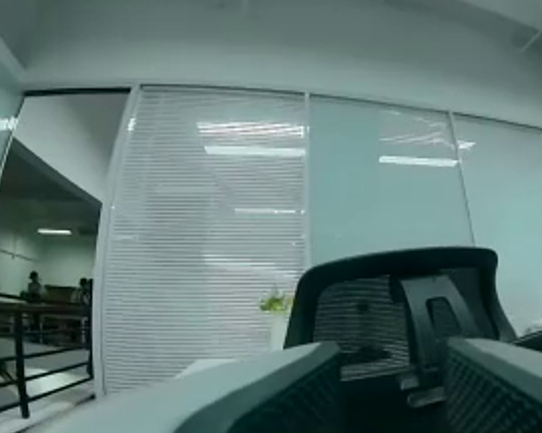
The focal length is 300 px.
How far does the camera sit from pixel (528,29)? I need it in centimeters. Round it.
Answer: about 194cm
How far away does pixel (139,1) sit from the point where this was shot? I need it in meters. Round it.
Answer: about 2.09m
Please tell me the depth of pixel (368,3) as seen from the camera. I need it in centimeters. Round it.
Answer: about 212cm
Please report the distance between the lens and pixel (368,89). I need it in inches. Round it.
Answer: about 75in
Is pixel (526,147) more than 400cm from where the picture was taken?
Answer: nope
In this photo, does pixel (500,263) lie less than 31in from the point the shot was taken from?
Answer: nope
